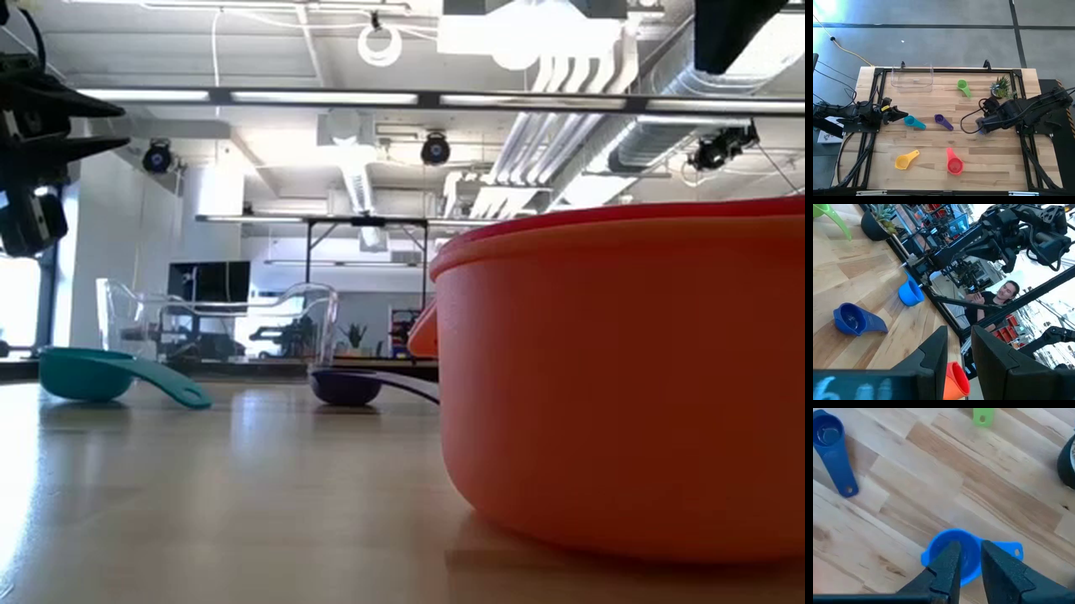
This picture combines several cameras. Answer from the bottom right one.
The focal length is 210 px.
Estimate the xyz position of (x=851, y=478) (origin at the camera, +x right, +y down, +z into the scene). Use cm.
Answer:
(-14.1, -4.2, 33.0)

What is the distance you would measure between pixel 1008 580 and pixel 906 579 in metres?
0.285

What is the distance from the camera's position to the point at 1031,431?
0.364 m

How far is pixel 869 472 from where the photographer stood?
1.129 ft

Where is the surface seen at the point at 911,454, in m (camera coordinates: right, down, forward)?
(-0.053, -0.083, 0.350)

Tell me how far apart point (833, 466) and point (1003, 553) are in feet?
1.037

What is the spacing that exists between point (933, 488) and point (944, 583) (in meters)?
0.288

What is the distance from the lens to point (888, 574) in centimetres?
32.5

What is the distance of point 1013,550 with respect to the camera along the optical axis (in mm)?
301

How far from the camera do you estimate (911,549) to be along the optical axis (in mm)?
332

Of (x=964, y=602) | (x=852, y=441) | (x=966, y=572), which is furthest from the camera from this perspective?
(x=852, y=441)

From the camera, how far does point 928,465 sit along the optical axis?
34.9cm

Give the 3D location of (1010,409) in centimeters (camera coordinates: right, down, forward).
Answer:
(11.5, -16.8, 36.7)

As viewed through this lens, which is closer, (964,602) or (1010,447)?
(964,602)

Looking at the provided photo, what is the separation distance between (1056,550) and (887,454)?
318 mm

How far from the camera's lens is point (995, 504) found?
0.346 metres

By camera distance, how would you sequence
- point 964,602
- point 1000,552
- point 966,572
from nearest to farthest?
point 1000,552 < point 966,572 < point 964,602

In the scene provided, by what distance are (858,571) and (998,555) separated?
0.965ft

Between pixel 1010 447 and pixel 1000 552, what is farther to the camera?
pixel 1010 447

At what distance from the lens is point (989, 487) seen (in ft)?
1.145

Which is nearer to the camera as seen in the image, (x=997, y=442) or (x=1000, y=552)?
(x=1000, y=552)

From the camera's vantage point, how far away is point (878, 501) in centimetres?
33.9

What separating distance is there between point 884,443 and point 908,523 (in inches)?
5.38
